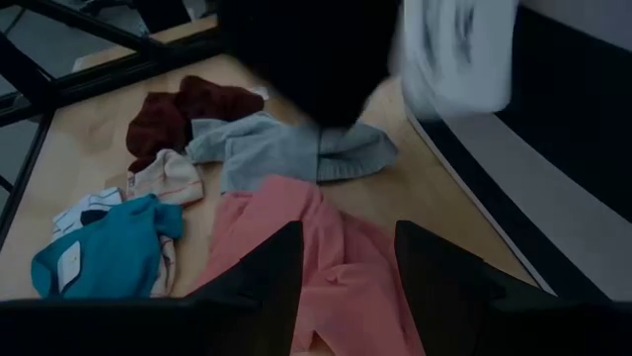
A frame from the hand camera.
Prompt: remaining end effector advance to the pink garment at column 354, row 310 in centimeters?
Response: about 9.3cm

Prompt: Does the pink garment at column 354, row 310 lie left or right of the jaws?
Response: right

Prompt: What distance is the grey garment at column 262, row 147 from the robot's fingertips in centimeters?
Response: about 26.2cm

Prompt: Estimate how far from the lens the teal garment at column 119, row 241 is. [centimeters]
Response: about 30.5cm

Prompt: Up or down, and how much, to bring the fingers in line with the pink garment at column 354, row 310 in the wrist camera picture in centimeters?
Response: down by 11.7cm

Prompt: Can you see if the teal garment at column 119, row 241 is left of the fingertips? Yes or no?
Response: yes

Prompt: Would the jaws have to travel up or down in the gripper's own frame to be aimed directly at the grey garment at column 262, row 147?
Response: down

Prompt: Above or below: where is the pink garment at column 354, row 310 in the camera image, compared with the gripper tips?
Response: below

